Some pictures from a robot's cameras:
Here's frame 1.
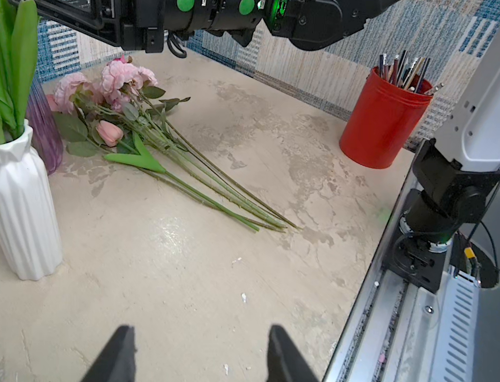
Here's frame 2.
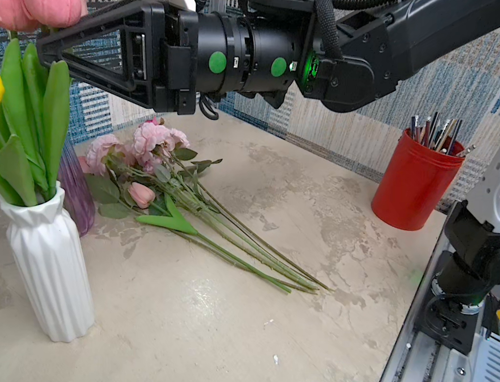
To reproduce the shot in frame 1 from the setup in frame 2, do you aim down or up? down
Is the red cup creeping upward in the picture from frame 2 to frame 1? yes
